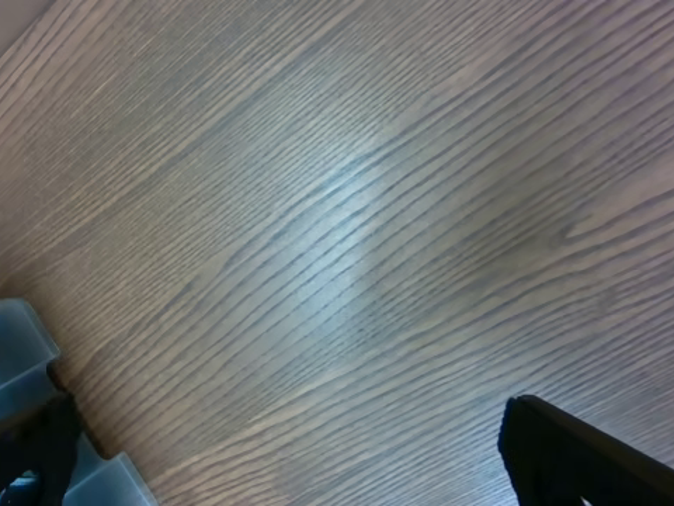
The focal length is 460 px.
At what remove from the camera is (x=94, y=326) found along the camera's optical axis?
377mm

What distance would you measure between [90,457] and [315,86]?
365 millimetres

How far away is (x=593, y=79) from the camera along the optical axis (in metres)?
0.31

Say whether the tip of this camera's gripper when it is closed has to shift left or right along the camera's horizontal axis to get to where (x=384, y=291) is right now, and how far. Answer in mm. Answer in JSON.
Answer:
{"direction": "right", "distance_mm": 44}

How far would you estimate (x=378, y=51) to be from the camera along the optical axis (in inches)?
12.79

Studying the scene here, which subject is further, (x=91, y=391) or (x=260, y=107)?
(x=91, y=391)

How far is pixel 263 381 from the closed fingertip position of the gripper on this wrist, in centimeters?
28.1

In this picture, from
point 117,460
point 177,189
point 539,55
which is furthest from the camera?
point 117,460

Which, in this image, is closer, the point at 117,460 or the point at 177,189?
the point at 177,189

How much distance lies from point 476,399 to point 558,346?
6.7 cm

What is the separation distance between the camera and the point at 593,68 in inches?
12.21

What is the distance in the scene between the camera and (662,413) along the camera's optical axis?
32.8cm

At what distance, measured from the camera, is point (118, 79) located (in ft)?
1.15

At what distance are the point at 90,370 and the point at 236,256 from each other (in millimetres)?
175

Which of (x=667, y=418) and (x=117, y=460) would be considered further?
(x=117, y=460)

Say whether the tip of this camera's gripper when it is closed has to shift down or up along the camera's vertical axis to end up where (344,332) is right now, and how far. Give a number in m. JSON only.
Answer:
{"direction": "down", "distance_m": 0.026}

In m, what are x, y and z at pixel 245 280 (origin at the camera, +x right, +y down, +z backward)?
(-0.073, 0.022, -0.355)

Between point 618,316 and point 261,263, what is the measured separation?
9.85 inches

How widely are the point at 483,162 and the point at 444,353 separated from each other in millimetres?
138

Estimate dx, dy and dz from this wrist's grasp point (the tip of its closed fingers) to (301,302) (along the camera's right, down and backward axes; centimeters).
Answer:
(-1.8, 0.4, -25.6)

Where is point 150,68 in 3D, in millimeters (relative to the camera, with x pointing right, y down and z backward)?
(-148, -147, -347)

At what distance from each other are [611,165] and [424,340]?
169 mm

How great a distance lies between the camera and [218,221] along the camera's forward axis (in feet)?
1.16

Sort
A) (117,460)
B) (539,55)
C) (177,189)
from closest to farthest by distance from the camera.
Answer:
(539,55), (177,189), (117,460)

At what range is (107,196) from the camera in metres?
0.36

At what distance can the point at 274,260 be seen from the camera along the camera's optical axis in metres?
0.35

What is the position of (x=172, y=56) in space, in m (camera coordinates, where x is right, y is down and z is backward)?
(-0.130, -0.154, -0.344)
